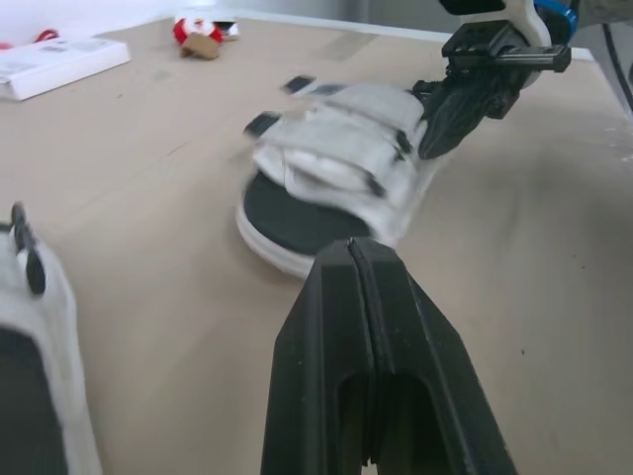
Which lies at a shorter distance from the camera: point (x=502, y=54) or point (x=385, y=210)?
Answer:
point (x=385, y=210)
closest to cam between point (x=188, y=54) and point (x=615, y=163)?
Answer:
point (x=615, y=163)
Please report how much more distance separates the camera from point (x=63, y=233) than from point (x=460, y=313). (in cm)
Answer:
approximately 5.1 centimeters
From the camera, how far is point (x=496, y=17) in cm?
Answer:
approximately 25.7 centimeters
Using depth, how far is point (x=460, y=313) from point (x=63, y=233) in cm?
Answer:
approximately 25.2 centimeters
